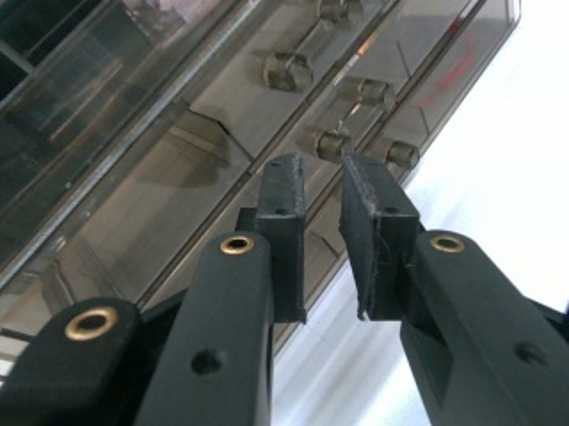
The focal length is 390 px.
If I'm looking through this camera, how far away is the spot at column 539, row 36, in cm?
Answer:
It's roughly 17.8 centimeters from the lens.
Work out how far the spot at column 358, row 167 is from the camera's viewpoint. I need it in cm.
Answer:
Somewhere near 9.9 centimeters.
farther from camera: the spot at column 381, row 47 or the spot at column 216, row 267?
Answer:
Looks like the spot at column 381, row 47.
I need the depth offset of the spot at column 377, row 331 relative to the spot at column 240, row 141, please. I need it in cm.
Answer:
Depth difference is 2.9 centimeters.
